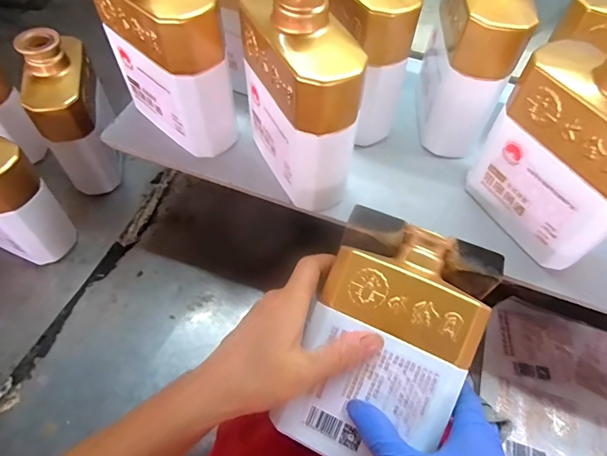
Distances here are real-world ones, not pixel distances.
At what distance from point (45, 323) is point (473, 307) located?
0.391 metres

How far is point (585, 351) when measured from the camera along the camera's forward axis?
413 mm

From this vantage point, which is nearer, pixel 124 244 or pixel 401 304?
pixel 401 304

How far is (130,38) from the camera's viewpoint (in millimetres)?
308

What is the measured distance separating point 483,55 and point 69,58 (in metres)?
0.380

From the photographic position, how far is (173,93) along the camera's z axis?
32.1 cm

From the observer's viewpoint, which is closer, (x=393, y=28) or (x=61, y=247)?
(x=393, y=28)

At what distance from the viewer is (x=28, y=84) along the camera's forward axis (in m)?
0.402

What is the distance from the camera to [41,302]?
1.403 ft

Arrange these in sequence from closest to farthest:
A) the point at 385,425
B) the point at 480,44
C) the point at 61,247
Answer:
the point at 385,425, the point at 480,44, the point at 61,247

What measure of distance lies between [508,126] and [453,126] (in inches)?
2.54

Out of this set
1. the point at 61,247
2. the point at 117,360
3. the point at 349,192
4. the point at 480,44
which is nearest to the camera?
the point at 480,44

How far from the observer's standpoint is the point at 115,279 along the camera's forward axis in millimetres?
446

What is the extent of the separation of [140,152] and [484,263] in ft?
1.026

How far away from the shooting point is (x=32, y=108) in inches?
15.41

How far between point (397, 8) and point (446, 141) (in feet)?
0.435

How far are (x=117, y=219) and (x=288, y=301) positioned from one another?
28.6 centimetres

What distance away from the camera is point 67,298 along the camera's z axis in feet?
1.416

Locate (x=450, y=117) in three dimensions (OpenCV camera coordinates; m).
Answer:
(0.127, -0.096, 0.351)

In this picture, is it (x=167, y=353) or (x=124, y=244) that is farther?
(x=124, y=244)

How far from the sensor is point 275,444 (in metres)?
0.317

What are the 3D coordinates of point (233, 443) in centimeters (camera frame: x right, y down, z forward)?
(-5.5, 16.9, 33.5)

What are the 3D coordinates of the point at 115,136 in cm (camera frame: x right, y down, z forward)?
(-17.3, -8.5, 39.1)
